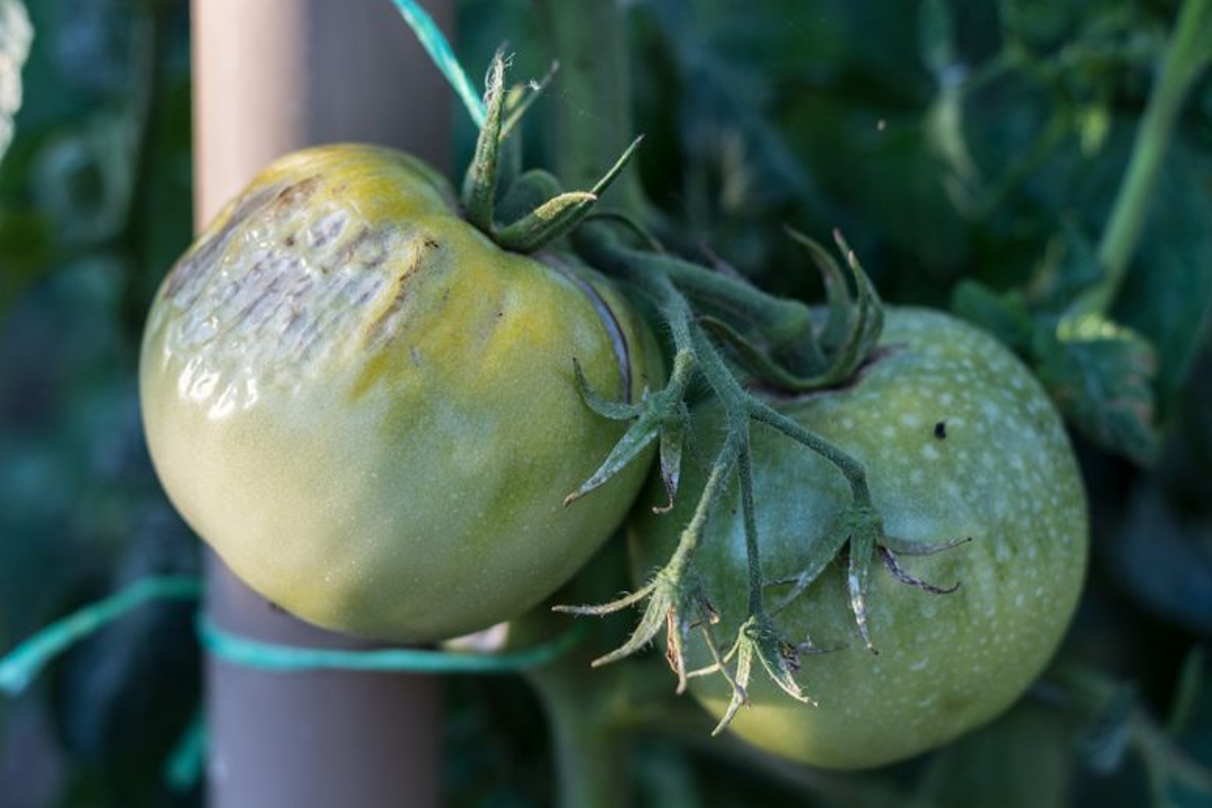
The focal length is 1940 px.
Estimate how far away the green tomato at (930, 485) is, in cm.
29.3
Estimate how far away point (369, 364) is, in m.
0.269
